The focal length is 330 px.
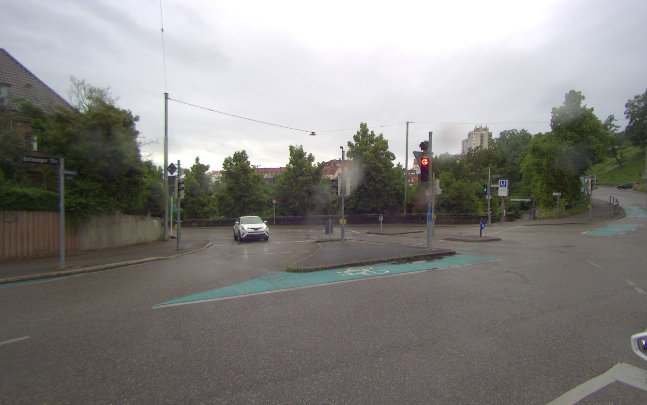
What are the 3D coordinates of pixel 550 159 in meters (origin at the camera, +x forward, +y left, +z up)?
(31.89, -21.54, 4.24)

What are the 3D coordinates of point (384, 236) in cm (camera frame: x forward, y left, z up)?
(1774, -315, -161)

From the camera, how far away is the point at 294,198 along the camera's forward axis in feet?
132

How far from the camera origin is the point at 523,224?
22654mm

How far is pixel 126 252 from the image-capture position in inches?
506

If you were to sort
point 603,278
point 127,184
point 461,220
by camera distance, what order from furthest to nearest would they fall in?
1. point 461,220
2. point 127,184
3. point 603,278

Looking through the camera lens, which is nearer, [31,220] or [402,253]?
[402,253]

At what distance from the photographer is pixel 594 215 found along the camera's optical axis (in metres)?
26.0

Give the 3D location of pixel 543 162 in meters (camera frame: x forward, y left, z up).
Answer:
(32.98, -21.65, 4.01)

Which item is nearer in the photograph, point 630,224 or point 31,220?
point 31,220

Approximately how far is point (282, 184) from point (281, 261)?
3001cm

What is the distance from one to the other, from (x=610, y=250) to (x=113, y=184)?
19035 millimetres

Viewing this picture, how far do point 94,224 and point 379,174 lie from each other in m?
24.5

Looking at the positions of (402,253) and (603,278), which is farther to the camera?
(402,253)

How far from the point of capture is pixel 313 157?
41574 mm

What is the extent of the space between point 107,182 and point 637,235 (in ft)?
76.8

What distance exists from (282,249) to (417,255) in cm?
546

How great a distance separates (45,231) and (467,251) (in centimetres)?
1525

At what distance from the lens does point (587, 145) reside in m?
31.7

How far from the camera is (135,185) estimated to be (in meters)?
16.2

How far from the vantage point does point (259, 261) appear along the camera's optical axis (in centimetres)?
1023

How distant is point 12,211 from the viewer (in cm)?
1122

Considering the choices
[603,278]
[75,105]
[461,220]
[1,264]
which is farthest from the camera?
[461,220]
